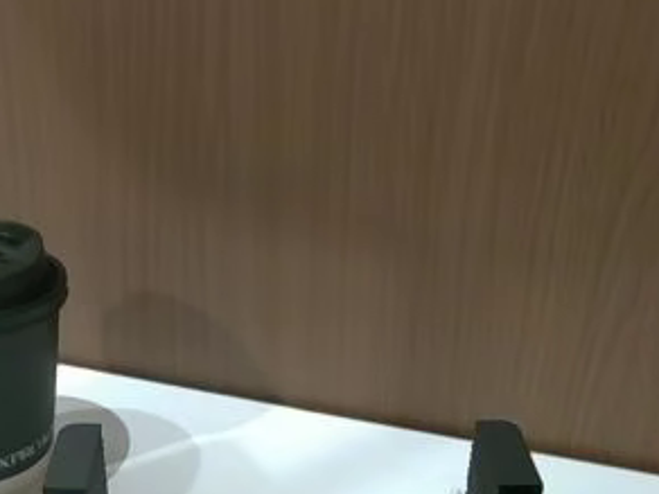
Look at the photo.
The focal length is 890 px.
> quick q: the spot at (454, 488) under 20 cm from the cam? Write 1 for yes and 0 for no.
0
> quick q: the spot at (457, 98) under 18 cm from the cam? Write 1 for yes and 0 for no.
0
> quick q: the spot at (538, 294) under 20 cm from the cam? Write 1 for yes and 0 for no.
0
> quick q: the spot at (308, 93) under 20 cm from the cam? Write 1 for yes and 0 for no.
0
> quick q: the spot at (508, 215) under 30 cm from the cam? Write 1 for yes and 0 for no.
0
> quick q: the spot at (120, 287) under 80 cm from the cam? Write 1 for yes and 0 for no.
1
